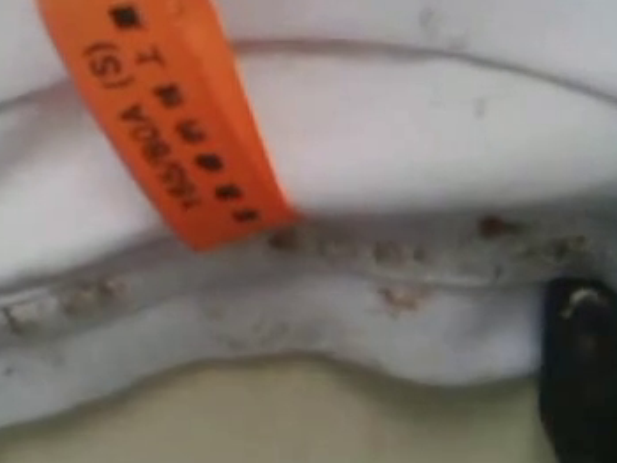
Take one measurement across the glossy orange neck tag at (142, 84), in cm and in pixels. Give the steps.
Physical size ≈ 1.8 cm
Endpoints: (91, 110), (227, 42)
Size in the image = √((227 - 91)² + (110 - 42)²) = 152 px
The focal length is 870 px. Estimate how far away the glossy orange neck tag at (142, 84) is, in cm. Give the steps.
Depth = focal length · physical size / size in the image = 870 · 1.8 / 152 = 10.3 cm
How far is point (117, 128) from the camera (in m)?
0.10
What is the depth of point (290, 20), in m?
0.10
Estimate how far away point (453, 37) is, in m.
0.10
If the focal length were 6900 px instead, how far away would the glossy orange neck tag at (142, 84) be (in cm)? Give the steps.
Depth = focal length · physical size / size in the image = 6900 · 1.8 / 152 = 81.7 cm
